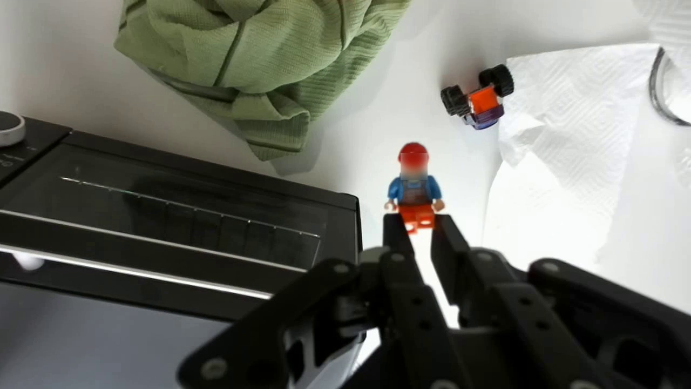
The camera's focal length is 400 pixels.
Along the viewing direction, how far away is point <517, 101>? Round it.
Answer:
around 40 cm
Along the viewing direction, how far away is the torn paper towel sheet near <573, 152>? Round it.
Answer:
around 43 cm
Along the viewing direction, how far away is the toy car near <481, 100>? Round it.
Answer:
around 35 cm
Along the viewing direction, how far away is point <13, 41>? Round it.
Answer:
around 36 cm
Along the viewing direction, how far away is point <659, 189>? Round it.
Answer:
around 47 cm
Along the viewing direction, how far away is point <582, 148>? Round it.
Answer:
around 43 cm
